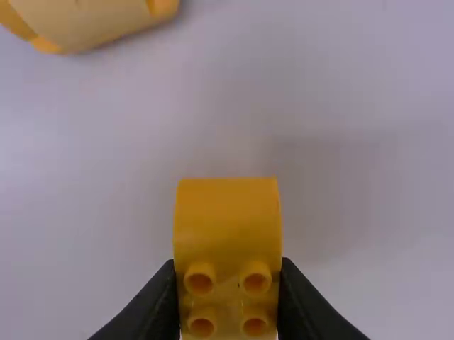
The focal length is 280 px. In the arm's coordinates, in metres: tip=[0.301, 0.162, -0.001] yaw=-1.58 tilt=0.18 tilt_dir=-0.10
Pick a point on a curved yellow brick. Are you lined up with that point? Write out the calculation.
Curved yellow brick: at (227, 219)
Going straight down, the gripper lands at: (229, 275)
Error right in the picture ~ -0.001 m
Error up in the picture ~ 0.025 m
Picture right, in the arm's axes = (cos(yaw), sin(yaw)) = (cos(-1.58), sin(-1.58)) = (-0.009, -1.000)
Picture up, in the arm's axes = (-sin(yaw), cos(yaw)) = (1.000, -0.009)
Move = error right * picture right + error up * picture up = -0.001 * (-0.009, -1.000) + 0.025 * (1.000, -0.009) = (0.025, 0.001) m
Target = tip + move = (0.301, 0.162) + (0.025, 0.001) = (0.326, 0.163) m
Length of the move = sqrt(0.025**2 + 0.001**2) = 0.025 m
Lined up (within 0.02 m)? 0.025 >= 0.02, so no
